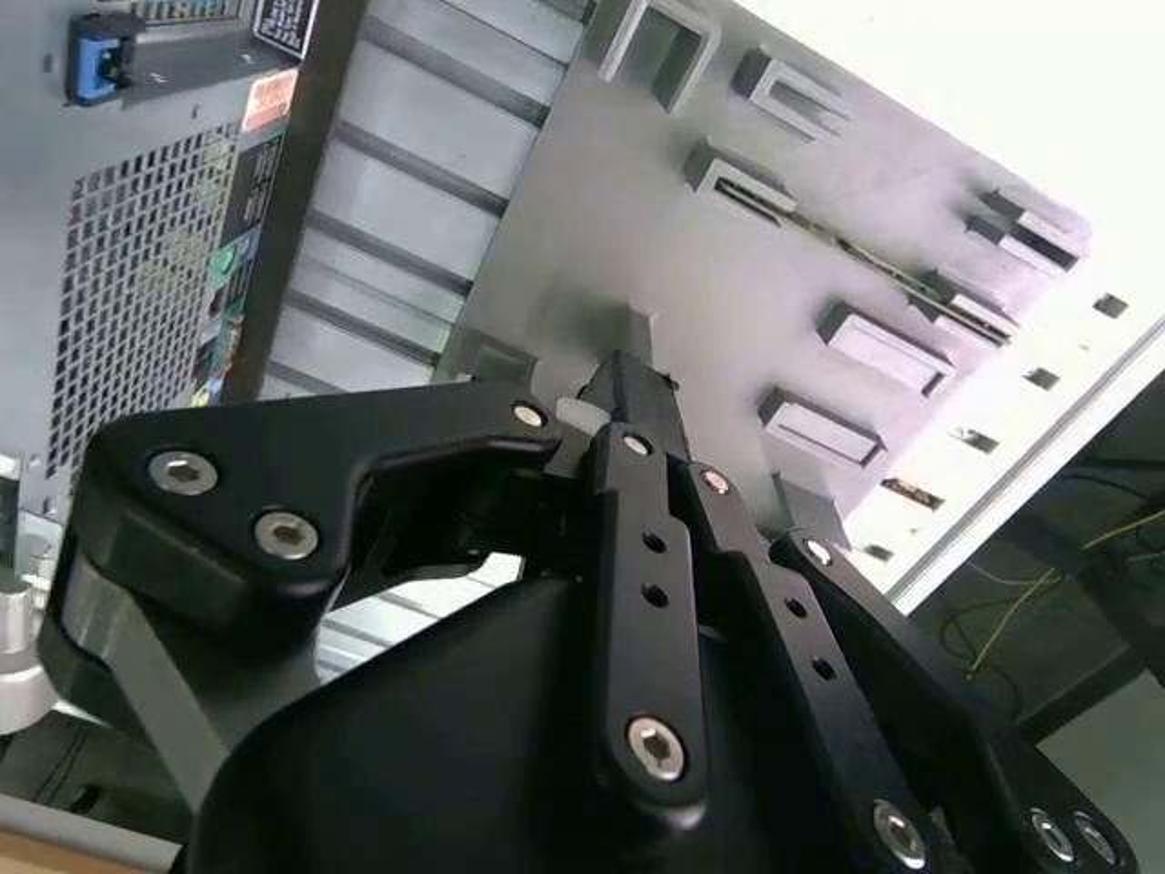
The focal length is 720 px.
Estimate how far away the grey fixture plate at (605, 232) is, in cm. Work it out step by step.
Physical size ≈ 21.4 cm
Edge pixels: (529, 162), (972, 370)
Apparent size = √((972 - 529)² + (370 - 162)²) = 489 px
Depth = focal length × physical size / apparent size = 720 × 21.4 / 489 = 31.5 cm
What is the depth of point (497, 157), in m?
0.288
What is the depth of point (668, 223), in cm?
29.2
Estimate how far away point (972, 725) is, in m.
0.092
